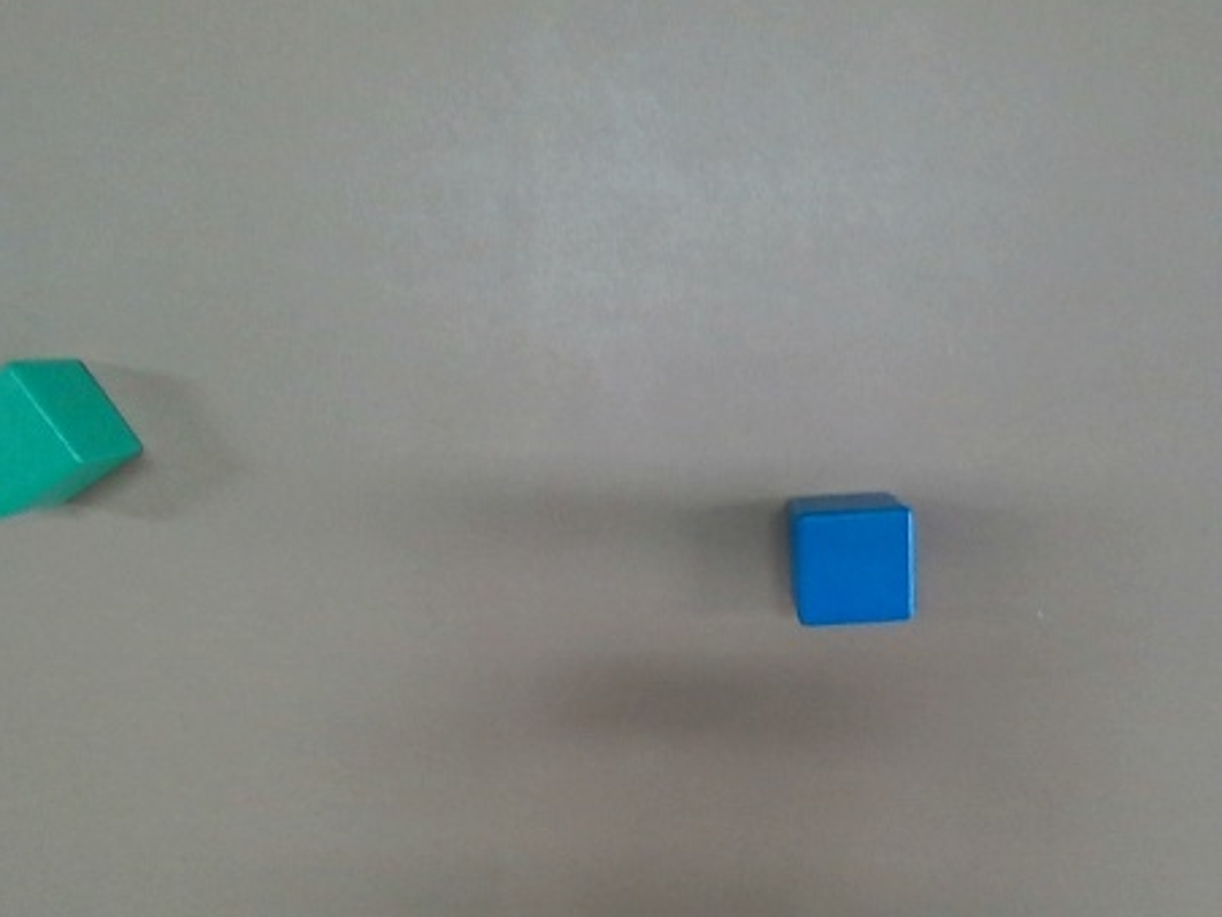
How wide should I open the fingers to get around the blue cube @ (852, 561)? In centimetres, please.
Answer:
5.4 centimetres
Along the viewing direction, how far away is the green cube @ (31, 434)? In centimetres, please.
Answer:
42.9 centimetres
